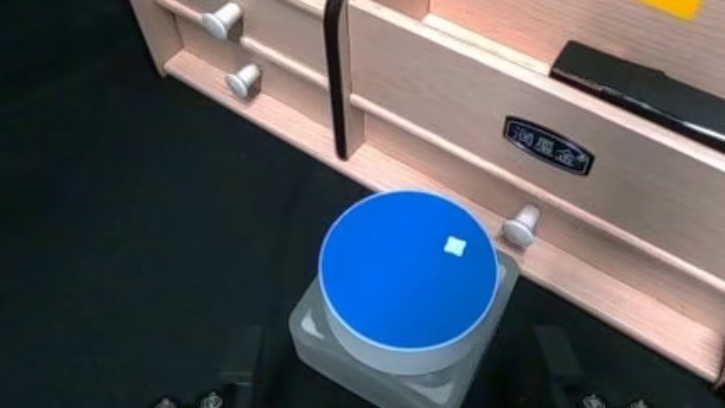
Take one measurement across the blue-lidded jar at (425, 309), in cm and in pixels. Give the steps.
Real size ≈ 5.7 cm
Edge pixels: (317, 262), (489, 338)
Size in the image = √((489 − 317)² + (338 − 262)²) = 188 px
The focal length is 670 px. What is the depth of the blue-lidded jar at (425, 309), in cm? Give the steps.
Distance = focal length × real size ÷ size in the image = 670 × 5.7 ÷ 188 = 20.3 cm
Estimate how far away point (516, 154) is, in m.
0.222
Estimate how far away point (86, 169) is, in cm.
29.1
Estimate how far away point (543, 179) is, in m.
0.223
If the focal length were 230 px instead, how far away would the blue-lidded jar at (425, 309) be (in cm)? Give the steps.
Distance = focal length × real size ÷ size in the image = 230 × 5.7 ÷ 188 = 7.0 cm
